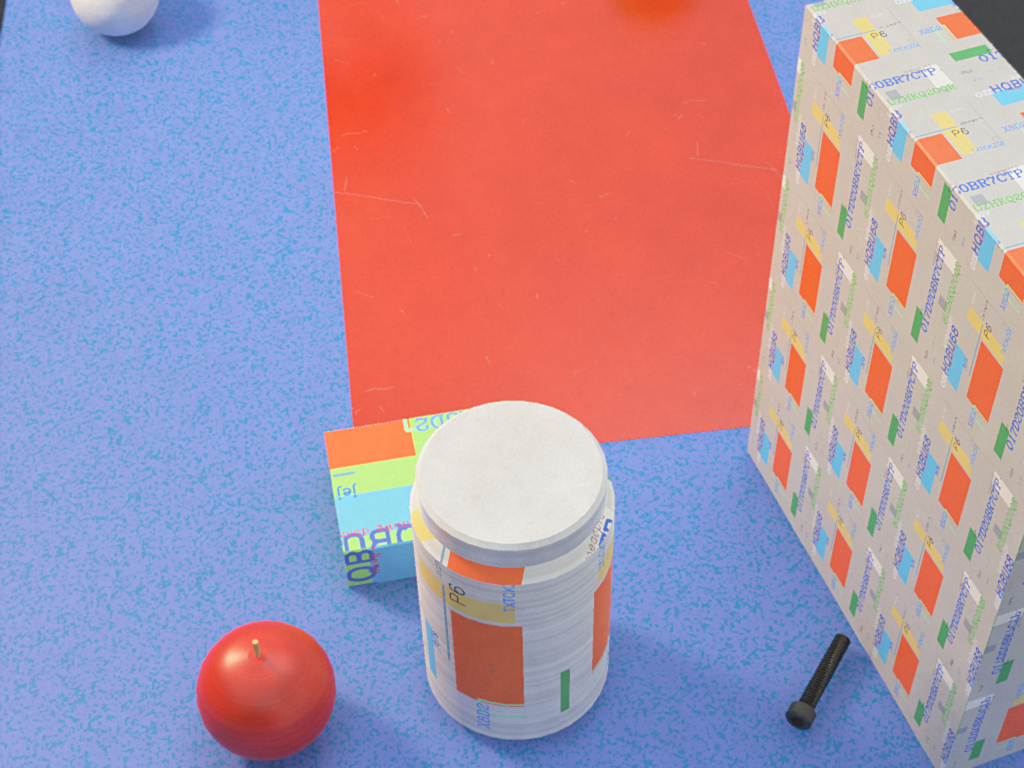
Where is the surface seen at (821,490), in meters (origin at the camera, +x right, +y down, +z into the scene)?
(0.142, 0.049, 0.786)

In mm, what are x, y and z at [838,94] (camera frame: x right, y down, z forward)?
(126, -112, 659)

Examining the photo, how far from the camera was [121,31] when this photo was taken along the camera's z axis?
109.2 cm

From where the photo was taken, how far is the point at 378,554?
800 mm

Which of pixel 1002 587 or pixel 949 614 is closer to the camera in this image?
pixel 1002 587

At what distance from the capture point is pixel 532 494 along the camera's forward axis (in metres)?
0.670

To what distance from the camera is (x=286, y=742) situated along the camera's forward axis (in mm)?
726

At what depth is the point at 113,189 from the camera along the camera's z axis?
101.2 cm

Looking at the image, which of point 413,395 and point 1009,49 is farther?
point 1009,49

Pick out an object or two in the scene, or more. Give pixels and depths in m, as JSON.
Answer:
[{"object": "bolt", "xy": [817, 684], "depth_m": 0.765}]

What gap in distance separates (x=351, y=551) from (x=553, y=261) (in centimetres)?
24.4

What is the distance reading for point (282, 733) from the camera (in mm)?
722

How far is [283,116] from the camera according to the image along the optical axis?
1.054 meters

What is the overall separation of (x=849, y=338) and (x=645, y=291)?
0.247 m

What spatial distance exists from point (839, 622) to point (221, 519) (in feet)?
0.997

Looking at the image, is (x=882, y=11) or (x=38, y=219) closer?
(x=882, y=11)

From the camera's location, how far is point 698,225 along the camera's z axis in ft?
3.218

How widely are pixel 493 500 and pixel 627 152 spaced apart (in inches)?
16.09
